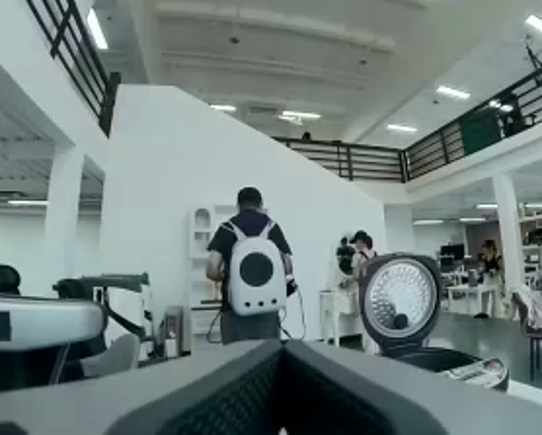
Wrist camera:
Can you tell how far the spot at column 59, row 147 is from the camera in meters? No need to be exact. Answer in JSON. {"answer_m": 2.6}
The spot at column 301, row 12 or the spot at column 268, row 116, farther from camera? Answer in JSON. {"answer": "spot at column 268, row 116"}
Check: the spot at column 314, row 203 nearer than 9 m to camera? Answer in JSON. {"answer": true}
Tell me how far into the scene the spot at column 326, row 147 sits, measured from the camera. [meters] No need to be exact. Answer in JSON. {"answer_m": 6.2}
